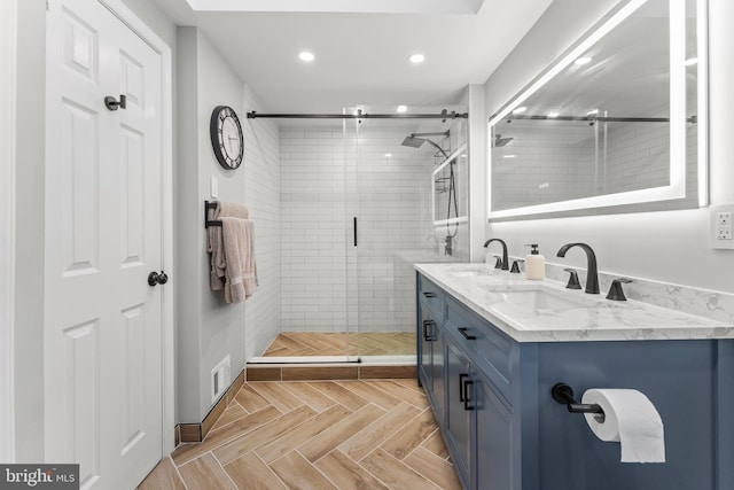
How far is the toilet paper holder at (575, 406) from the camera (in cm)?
81.7
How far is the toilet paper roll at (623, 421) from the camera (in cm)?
72.1
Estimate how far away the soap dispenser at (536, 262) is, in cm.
177.1
